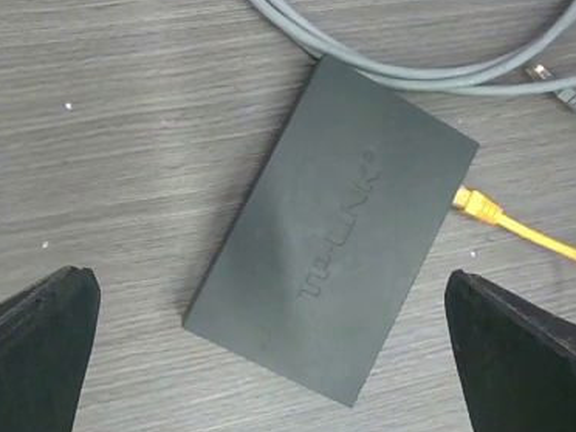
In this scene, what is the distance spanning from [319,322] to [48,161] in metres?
0.162

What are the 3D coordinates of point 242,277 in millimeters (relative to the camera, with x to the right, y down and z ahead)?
(-23, 31, 306)

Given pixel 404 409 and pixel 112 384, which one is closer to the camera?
pixel 112 384

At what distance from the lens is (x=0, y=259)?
0.307 m

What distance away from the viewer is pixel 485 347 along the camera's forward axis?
0.121m

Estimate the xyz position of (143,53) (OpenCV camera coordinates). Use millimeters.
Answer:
(-76, -86, 318)

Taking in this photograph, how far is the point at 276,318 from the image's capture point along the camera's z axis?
0.310 metres

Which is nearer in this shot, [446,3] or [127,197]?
[127,197]

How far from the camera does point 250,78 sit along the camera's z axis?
0.330 metres

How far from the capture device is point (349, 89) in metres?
0.316

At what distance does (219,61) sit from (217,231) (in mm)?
92

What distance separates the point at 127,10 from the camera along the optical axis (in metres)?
0.317

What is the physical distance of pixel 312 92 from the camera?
312 mm

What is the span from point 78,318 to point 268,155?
0.684 feet

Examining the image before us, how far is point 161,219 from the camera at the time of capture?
1.056 feet

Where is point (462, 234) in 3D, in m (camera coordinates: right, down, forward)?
(0.102, 0.011, 0.355)

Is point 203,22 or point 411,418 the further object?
point 411,418

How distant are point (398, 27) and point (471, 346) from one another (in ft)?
0.842

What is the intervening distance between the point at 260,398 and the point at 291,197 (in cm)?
11.3

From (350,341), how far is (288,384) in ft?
0.154

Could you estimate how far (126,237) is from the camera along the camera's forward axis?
319 millimetres
